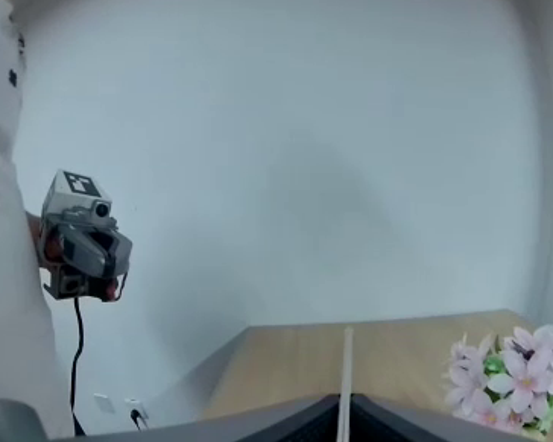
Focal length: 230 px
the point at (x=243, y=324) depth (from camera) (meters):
0.703
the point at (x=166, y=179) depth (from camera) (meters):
0.752
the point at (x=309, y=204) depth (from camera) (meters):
0.679
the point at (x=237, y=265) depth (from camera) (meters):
0.708
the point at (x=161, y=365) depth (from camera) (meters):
0.759
